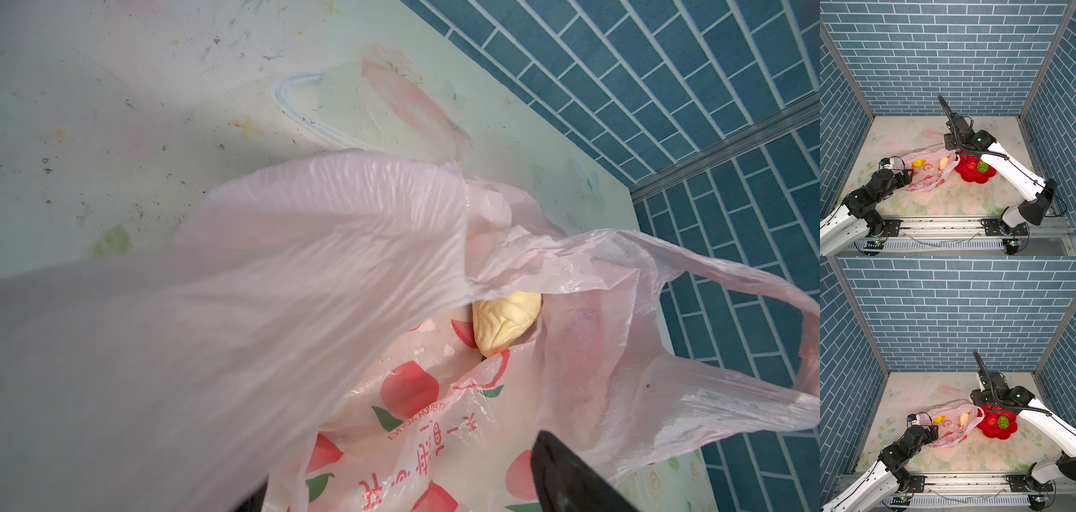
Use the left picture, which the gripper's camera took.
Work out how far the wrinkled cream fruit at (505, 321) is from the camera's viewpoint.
24 centimetres

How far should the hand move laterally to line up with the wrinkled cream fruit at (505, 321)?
right 9 centimetres

